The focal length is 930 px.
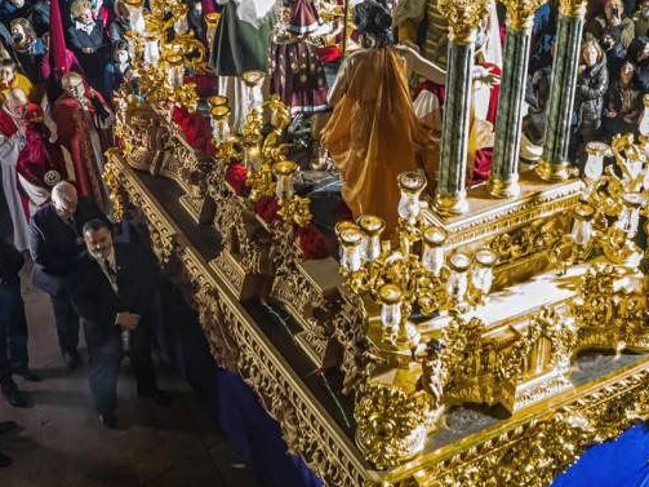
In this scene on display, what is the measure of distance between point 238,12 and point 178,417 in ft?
11.3

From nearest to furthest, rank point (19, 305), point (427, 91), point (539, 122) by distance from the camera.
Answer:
point (427, 91) → point (19, 305) → point (539, 122)

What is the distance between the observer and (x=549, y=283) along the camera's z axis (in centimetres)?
570

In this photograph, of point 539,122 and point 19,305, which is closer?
point 19,305

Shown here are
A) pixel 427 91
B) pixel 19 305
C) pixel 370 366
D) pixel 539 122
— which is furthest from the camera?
pixel 539 122

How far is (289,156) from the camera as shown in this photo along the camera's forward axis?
7753mm

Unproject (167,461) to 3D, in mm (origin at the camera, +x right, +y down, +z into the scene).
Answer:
(-1224, 1701, 7507)

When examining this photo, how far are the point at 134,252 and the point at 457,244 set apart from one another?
9.96ft

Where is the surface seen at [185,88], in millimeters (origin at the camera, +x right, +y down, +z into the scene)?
(-1148, -1280, 7755)

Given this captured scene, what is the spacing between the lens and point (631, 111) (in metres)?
9.64

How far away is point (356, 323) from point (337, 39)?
13.5ft

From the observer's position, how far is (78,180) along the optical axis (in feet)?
29.7

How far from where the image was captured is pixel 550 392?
5529 mm

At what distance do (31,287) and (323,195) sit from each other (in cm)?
375

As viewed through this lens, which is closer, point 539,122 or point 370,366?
point 370,366

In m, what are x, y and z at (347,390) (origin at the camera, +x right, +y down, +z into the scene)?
(0.13, 0.83, 5.31)

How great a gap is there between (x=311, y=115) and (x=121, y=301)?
2230 mm

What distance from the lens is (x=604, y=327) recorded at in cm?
579

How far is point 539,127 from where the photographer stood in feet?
30.3

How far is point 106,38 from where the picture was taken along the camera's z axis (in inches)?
426

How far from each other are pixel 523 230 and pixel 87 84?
5.20m

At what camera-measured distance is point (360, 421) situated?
16.1 feet

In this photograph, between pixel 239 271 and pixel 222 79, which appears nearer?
pixel 239 271
